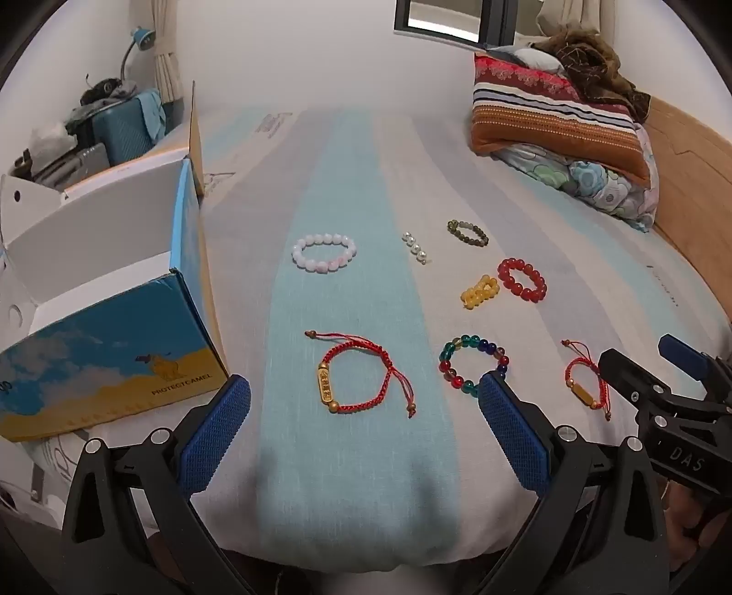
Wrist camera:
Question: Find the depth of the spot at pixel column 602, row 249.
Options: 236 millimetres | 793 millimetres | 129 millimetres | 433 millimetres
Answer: 433 millimetres

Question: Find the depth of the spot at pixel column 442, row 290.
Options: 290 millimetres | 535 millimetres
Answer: 290 millimetres

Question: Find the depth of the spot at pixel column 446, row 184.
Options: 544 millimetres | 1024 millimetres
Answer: 544 millimetres

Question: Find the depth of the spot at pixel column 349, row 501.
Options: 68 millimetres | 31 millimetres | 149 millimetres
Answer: 149 millimetres

